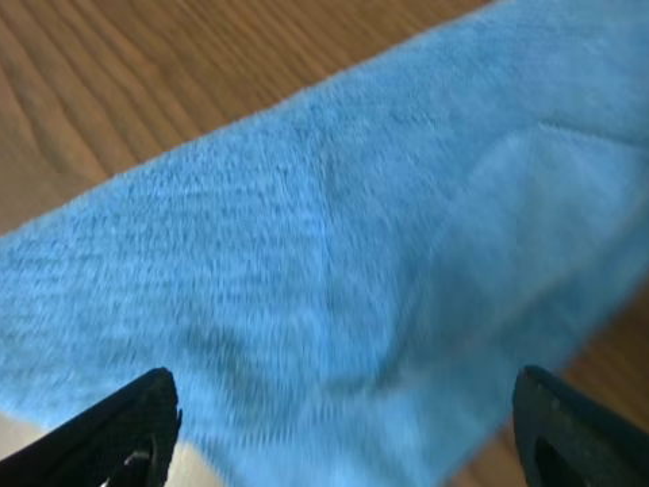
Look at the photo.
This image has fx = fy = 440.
**Question:** How far are the gripper fingertips from the cloth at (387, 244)? Reply in plain English.
**Answer:** About 10.5 cm from the cloth.

